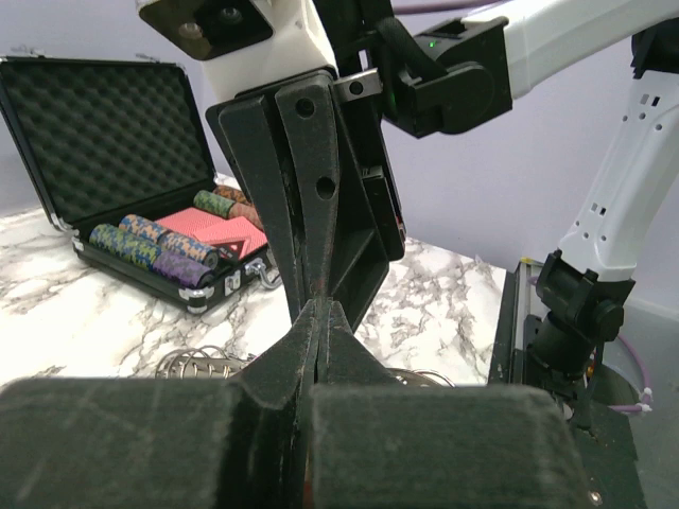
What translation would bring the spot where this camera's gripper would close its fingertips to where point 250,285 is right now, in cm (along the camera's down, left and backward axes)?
(1.7, 11.6, -40.9)

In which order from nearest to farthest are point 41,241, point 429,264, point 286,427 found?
point 286,427
point 41,241
point 429,264

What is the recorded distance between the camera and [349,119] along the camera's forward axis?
188 mm

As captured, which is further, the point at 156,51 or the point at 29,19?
the point at 156,51

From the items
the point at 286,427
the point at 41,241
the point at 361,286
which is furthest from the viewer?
the point at 41,241

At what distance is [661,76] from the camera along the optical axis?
35.2 centimetres

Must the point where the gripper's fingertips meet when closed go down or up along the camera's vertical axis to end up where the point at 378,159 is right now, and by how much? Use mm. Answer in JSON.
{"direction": "up", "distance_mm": 67}

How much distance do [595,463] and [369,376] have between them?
1.418ft

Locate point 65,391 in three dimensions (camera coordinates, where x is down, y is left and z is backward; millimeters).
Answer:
(11, 23, -34)

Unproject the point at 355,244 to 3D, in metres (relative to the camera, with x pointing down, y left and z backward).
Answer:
(-0.007, -0.006, -0.193)

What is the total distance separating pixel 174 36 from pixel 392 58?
9.8 cm

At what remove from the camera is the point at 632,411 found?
46.9cm

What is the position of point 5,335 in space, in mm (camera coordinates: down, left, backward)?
(75, 333, -407)

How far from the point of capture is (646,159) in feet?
1.206

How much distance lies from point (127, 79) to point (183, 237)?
271 mm

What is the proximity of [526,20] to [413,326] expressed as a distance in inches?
14.83

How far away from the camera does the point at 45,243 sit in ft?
1.836

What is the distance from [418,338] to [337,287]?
0.372 m

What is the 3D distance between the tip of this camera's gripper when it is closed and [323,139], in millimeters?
68

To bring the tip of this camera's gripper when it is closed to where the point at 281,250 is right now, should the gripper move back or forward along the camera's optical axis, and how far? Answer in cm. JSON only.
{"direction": "forward", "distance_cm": 2.5}

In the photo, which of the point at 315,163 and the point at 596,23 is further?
the point at 596,23

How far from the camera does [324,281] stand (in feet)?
0.553

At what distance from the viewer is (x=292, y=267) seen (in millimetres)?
171

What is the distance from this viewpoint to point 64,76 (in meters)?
0.532

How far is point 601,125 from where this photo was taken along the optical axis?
654 millimetres

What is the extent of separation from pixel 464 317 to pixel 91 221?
0.525 meters

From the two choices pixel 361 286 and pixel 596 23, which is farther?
pixel 596 23
